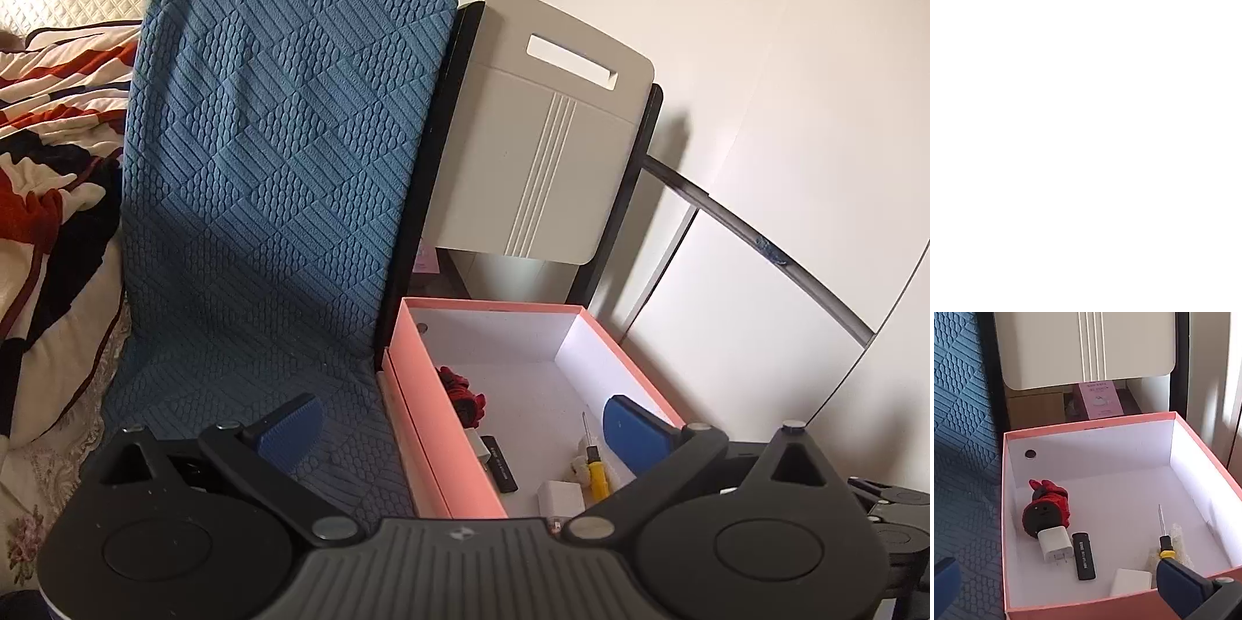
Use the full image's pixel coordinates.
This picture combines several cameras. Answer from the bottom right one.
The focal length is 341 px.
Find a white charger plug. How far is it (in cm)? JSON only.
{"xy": [1054, 548], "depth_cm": 46.2}
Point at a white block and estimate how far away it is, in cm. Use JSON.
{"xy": [1129, 582], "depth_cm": 43.2}
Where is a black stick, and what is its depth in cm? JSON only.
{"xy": [1084, 550], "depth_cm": 47.2}
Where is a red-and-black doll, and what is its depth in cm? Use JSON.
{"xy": [1047, 507], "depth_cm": 47.4}
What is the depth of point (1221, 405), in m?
0.604
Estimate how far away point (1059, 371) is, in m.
0.510
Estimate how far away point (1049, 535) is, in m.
0.475
